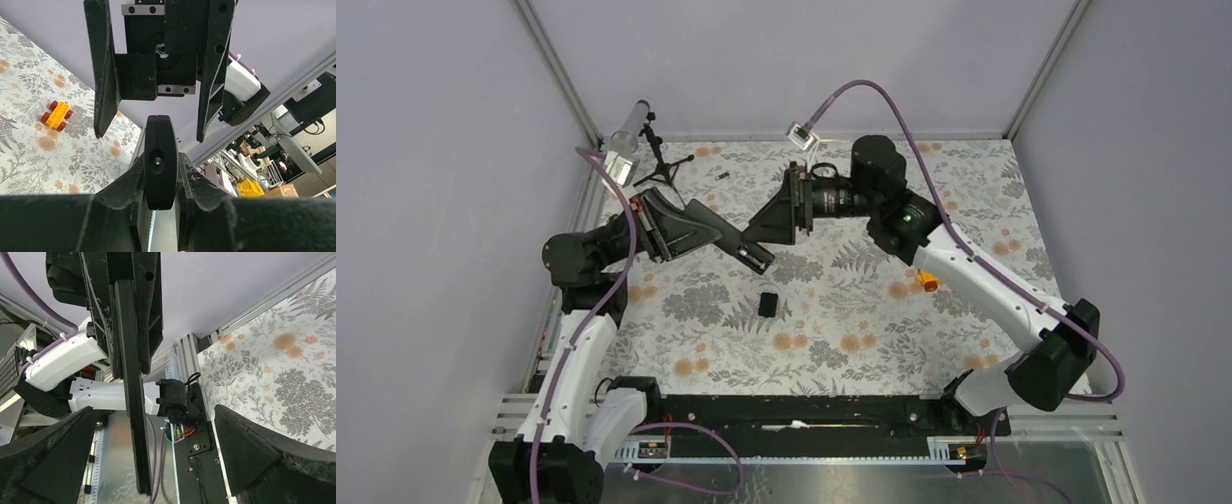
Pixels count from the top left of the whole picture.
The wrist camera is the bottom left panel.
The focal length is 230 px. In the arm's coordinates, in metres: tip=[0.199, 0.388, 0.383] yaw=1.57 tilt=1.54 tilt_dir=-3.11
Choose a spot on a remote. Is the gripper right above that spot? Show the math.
Remote: at (133, 404)
Going straight down, the gripper lands at: (314, 494)
Offset right in the picture ≈ -0.010 m
Offset up in the picture ≈ 0.003 m
Picture right, in the arm's axes = (cos(yaw), sin(yaw)) = (cos(1.57), sin(1.57)) = (0.001, 1.000)
Picture up, in the arm's axes = (-sin(yaw), cos(yaw)) = (-1.000, 0.001)
Move = offset right × picture right + offset up × picture up = -0.010 × (0.001, 1.000) + 0.003 × (-1.000, 0.001) = (-0.003, -0.010) m
New position = tip + move = (0.199, 0.388) + (-0.003, -0.010) = (0.196, 0.378) m
Distance to move = √((-0.003)² + (-0.010)²) = 0.010 m
Lined up (within 0.02 m)? 0.010 < 0.02, so yes
